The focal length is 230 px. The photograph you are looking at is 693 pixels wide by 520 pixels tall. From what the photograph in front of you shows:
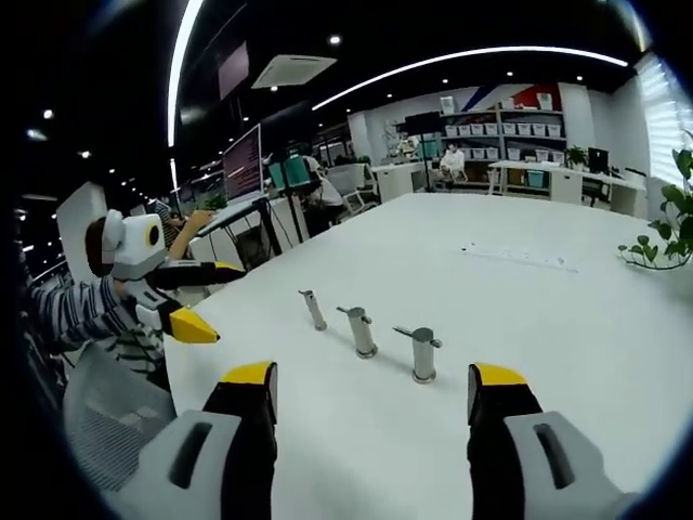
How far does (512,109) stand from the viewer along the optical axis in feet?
9.771

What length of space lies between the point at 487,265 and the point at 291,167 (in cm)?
174.7

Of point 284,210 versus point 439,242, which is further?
point 284,210

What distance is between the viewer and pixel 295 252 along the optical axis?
25.19 inches

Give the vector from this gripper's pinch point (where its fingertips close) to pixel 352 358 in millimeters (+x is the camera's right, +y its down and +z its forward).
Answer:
(-14, 51, 138)

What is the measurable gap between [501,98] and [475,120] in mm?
923

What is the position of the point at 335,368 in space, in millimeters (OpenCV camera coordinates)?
(-31, 123, 251)

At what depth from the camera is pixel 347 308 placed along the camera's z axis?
35.9 centimetres

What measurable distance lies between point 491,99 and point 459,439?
5784mm

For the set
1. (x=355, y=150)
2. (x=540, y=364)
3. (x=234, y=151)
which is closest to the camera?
(x=540, y=364)

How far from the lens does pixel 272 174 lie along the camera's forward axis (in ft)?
5.989

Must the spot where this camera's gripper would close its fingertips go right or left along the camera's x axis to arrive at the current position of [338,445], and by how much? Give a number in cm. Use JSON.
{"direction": "left", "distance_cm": 2.5}

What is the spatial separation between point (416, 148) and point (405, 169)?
3.136ft

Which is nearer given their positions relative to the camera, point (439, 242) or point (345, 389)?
point (345, 389)

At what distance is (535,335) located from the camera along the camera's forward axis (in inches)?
8.43

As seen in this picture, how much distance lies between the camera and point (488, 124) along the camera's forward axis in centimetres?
350.4

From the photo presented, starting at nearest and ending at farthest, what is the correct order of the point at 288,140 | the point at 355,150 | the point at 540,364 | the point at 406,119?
the point at 540,364 < the point at 288,140 < the point at 406,119 < the point at 355,150

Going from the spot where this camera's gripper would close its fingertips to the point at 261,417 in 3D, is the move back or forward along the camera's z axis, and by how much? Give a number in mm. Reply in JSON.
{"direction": "back", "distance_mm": 35}

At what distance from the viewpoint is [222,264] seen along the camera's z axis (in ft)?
0.876

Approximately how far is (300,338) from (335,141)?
21.167ft

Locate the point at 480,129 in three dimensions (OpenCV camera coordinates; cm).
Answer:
(247.8, -282.2, 369.5)

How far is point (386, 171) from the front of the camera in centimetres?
326.2

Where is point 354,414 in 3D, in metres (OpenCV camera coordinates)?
(-0.006, 0.147, 0.192)

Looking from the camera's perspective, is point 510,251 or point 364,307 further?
point 510,251

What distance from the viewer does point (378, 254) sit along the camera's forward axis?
52.3cm

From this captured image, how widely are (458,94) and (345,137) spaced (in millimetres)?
3219

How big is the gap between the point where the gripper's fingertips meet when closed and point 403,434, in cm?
10.3
